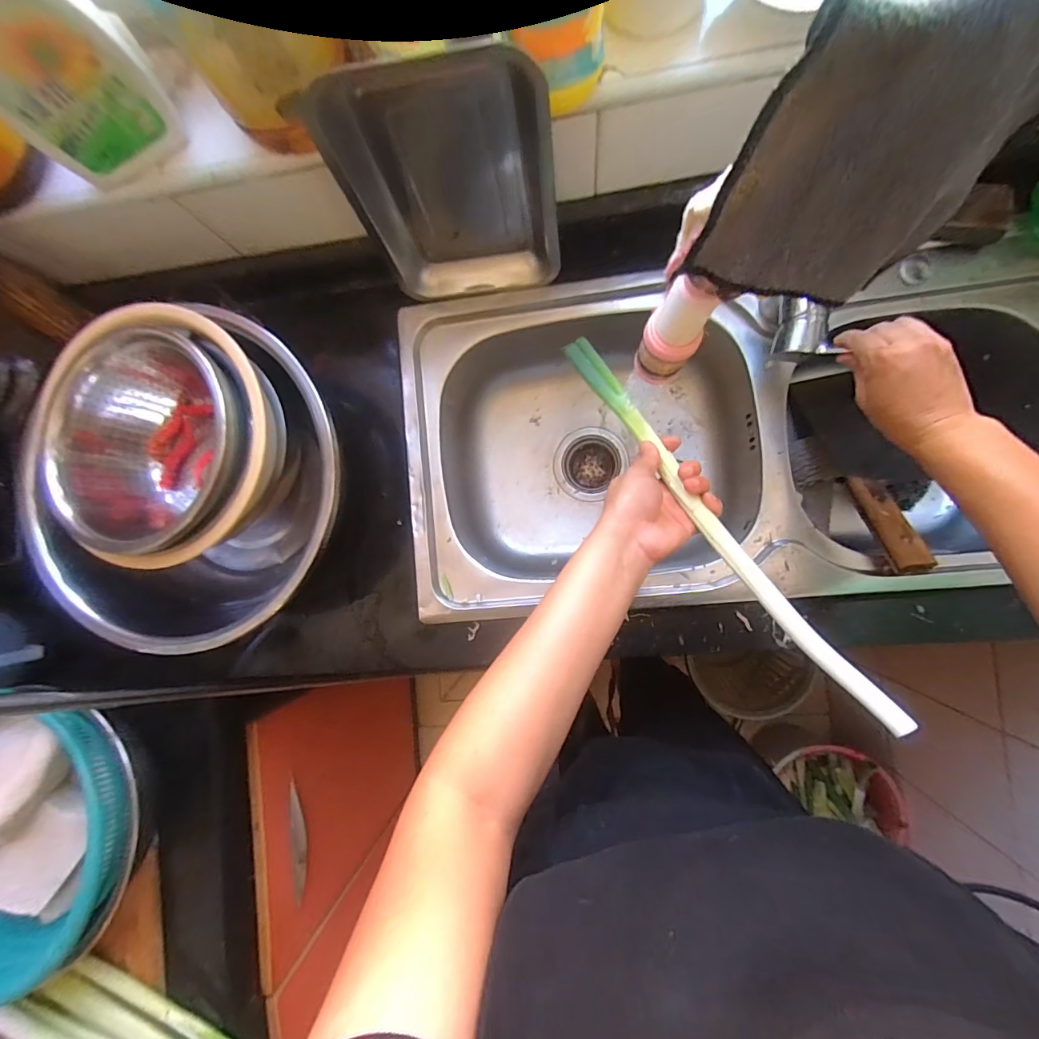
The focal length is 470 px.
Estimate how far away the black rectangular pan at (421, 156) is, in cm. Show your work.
Opposite edges: (282, 110), (549, 110)
Physical size ≈ 26.1 cm
Size in the image = 549 - 282 = 267 px
Distance = focal length * physical size / size in the image = 470 * 26.1 / 267 = 45.9 cm
